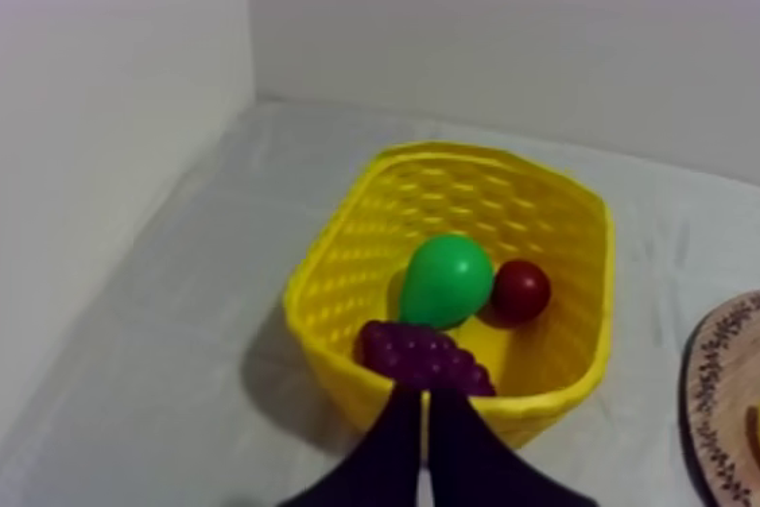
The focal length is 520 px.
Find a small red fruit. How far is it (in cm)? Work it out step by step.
Position in the image: (520, 290)
Edge pixels: (520, 260), (520, 322)
Size in the image = 322 - 260 = 62 px
Actual size ~ 5.0 cm
Distance = focal length * actual size / size in the image = 520 * 5.0 / 62 = 41.9 cm
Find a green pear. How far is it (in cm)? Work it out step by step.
Position in the image: (446, 279)
Edge pixels: (406, 272), (490, 290)
Size in the image = sqrt((490 - 406)**2 + (290 - 272)**2) = 86 px
Actual size ~ 6.8 cm
Distance = focal length * actual size / size in the image = 520 * 6.8 / 86 = 41.1 cm
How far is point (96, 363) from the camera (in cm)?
38.3
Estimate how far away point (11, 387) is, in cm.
32.7
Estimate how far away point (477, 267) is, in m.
0.402
